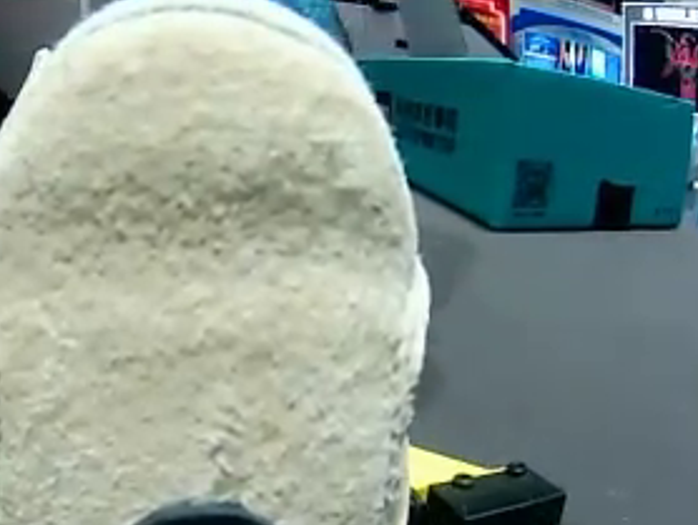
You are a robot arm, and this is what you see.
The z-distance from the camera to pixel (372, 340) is 6.4 centimeters.
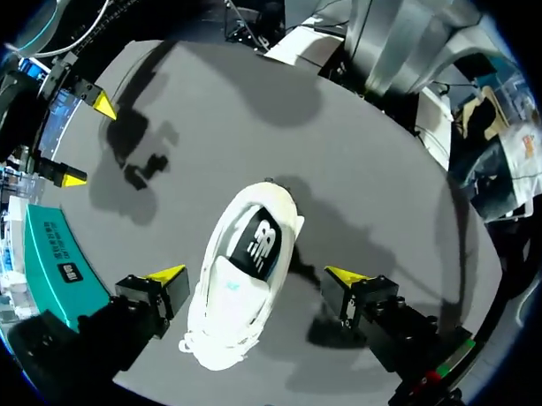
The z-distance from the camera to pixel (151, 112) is 29.6 centimeters.
